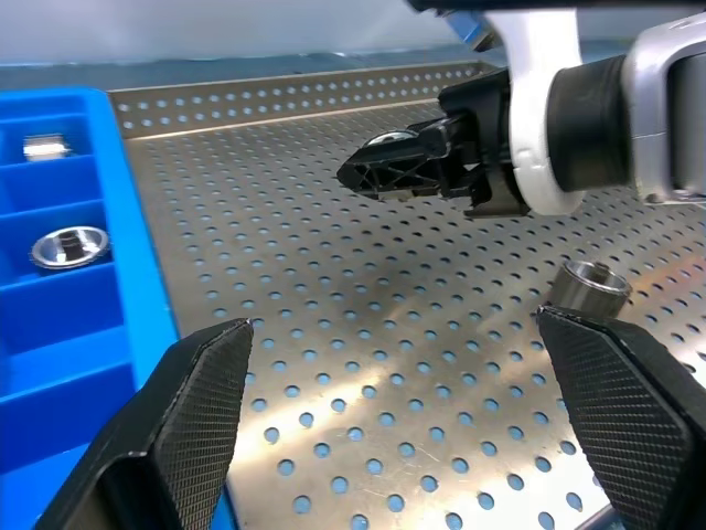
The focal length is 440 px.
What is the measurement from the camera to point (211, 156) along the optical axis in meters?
0.377

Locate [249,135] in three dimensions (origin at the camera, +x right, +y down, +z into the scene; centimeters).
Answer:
(-10.1, -12.7, 41.7)

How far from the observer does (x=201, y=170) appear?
357mm

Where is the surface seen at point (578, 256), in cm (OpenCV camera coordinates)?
(16.7, -0.9, 32.5)

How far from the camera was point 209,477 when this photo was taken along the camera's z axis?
0.250ft

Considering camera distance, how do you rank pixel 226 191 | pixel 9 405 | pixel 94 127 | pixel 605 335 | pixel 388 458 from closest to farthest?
pixel 605 335 → pixel 9 405 → pixel 388 458 → pixel 94 127 → pixel 226 191

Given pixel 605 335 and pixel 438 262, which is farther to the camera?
pixel 438 262

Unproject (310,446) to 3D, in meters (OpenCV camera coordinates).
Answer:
(-0.020, 0.079, 0.193)

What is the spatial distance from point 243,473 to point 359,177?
16.3 centimetres

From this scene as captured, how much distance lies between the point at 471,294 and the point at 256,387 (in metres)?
0.146

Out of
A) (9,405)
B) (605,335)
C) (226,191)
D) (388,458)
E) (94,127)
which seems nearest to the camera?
(605,335)

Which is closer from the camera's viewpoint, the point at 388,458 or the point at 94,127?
the point at 388,458

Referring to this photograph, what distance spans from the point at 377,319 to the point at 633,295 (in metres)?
0.184

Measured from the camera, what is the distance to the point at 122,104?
0.365 meters

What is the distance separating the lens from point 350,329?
0.247m

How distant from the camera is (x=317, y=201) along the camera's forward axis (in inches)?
13.33

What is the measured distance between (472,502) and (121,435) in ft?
0.542

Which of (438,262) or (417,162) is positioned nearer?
(417,162)

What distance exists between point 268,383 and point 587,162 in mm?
170

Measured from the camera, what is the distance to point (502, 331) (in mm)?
257

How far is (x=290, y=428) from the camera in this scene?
0.198m

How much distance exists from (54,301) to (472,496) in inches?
7.82

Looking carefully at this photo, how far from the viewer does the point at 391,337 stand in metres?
0.246
